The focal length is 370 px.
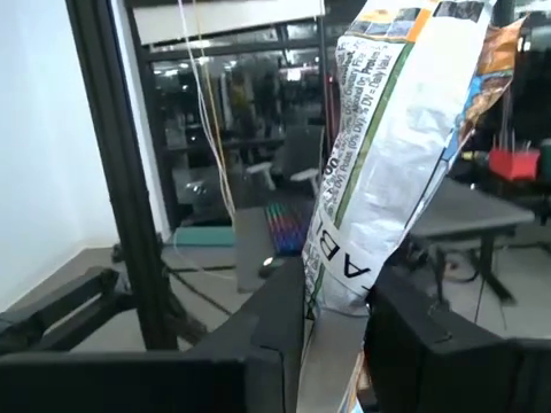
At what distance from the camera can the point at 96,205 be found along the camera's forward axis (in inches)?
132.70

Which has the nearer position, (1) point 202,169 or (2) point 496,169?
(2) point 496,169

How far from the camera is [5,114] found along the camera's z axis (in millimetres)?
2695

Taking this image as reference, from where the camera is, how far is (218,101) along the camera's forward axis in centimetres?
346.2

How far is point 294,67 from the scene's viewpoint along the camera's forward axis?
3.254 m

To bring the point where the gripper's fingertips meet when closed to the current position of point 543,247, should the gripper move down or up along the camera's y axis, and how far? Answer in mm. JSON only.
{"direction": "down", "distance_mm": 303}

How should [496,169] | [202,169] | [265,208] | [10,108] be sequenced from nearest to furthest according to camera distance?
[265,208], [496,169], [10,108], [202,169]

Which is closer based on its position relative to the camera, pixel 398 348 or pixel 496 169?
pixel 398 348

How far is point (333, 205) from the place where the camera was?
3.35 inches

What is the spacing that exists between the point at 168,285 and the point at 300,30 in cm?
311.0

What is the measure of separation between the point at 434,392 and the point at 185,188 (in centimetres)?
384.0

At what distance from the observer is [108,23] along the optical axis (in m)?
0.391

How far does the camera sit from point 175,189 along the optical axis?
12.449 feet

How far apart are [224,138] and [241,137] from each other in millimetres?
167

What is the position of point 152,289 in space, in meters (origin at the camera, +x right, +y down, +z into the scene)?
(-0.164, 0.111, 0.504)

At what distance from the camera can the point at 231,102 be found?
3.440 meters

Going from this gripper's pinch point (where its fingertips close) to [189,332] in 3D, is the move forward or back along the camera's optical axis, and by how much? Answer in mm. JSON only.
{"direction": "forward", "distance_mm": 428}

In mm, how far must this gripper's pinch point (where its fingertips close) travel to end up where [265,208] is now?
1347

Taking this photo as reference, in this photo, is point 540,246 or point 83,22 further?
point 540,246

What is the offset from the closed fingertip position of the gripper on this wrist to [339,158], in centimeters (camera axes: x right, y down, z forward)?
(-0.1, -3.0, -2.4)

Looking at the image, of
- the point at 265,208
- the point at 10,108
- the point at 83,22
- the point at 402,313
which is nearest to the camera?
the point at 402,313

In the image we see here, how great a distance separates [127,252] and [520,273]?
2794 mm

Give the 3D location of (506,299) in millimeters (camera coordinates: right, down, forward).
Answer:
(1433, 580, 2236)

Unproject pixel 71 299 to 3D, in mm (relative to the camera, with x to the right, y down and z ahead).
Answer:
(-338, 155, 631)

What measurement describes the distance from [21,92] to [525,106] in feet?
12.731

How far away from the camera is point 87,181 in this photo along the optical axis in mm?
3311
